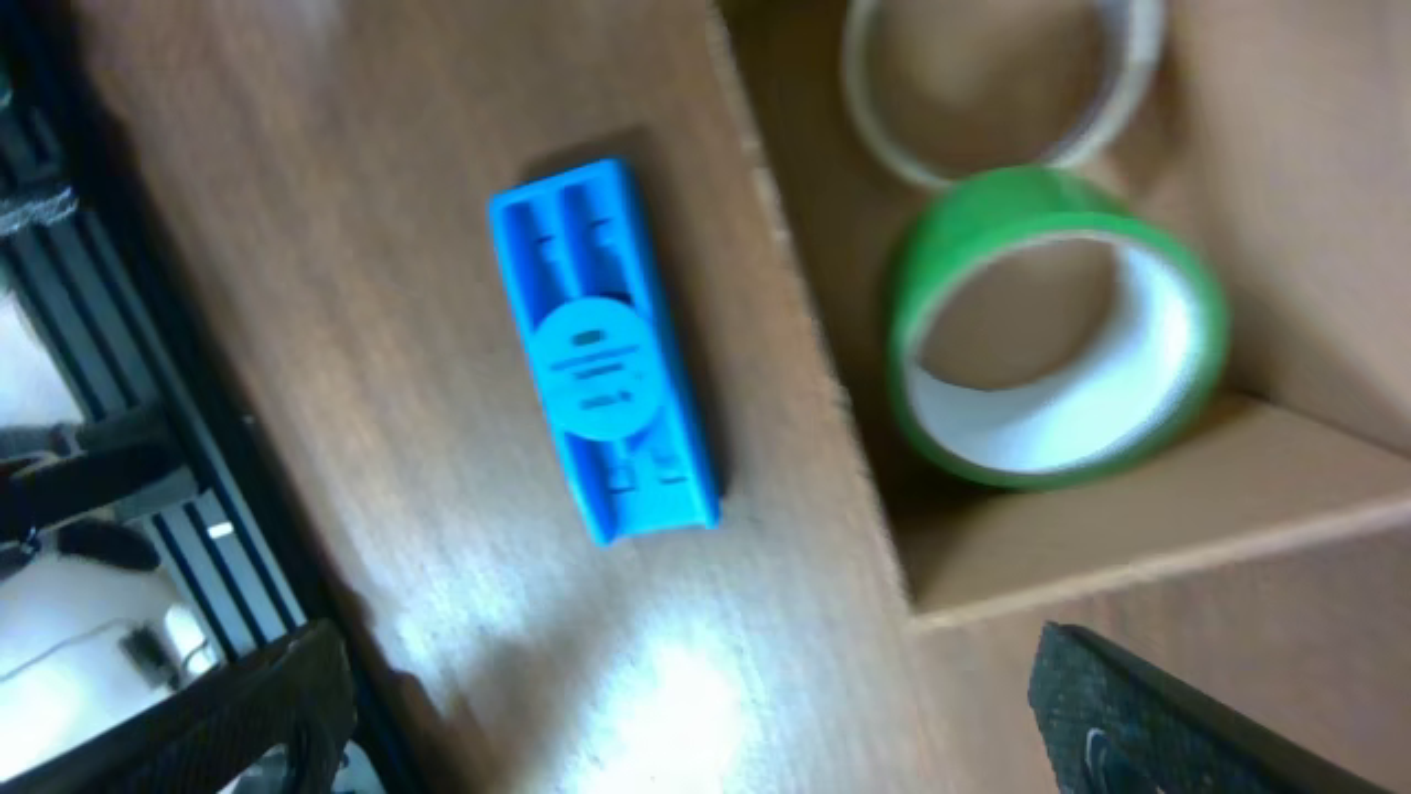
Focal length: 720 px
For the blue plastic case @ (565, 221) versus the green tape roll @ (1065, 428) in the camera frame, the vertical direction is up.
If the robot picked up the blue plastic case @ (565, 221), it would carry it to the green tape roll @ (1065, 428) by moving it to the right in the frame.
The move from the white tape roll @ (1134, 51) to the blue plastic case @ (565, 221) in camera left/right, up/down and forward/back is 7.2 in to the left, 1.6 in down and 2.0 in forward.
